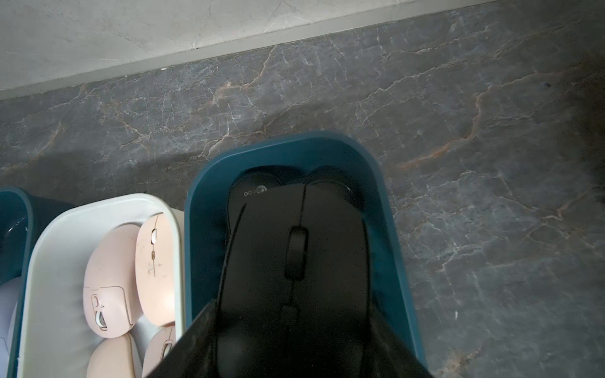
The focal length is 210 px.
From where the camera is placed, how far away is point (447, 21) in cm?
24.0

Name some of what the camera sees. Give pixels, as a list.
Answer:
- black mouse [295,255]

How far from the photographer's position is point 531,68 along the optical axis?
0.21 metres

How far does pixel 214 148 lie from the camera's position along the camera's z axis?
0.26 m

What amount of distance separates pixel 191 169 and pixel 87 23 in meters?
0.23

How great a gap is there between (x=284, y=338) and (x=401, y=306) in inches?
4.38

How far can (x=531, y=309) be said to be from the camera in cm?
18.0

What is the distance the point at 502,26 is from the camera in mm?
227

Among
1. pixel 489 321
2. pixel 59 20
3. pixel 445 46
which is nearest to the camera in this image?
pixel 489 321

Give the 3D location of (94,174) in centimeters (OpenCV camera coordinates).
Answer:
(-26.8, -1.8, 28.9)

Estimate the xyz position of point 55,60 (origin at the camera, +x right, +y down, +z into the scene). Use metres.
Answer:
(-0.357, -0.183, 0.321)

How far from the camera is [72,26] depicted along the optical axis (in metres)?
0.28

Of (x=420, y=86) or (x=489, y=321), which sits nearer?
(x=489, y=321)

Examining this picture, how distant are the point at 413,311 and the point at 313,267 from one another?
107 mm

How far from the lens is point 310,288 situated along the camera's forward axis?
7.2 cm

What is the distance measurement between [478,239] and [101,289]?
36.8 cm

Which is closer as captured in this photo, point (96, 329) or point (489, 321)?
point (489, 321)

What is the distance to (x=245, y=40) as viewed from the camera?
292 mm
